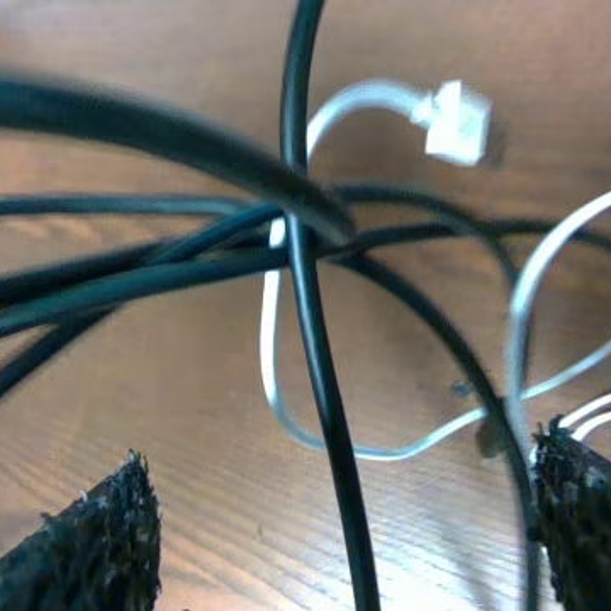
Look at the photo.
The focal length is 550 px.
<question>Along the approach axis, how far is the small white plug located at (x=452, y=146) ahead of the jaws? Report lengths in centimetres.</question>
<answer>Close to 23 centimetres.</answer>
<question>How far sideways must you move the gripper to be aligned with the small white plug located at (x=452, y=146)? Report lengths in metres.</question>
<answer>0.07 metres right, roughly.</answer>
